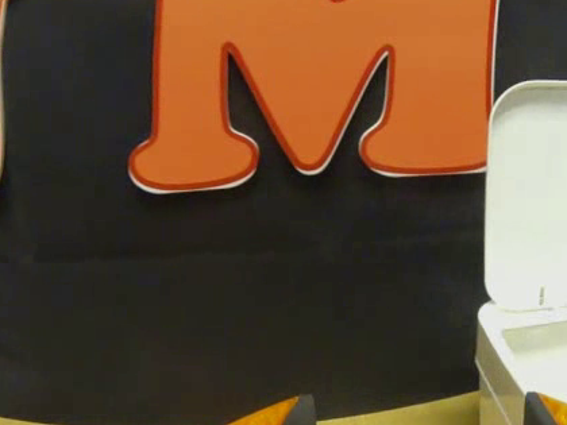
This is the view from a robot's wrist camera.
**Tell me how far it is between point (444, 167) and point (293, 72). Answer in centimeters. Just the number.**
9.8

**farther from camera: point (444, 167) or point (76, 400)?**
point (76, 400)

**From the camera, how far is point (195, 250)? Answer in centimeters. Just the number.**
23.2

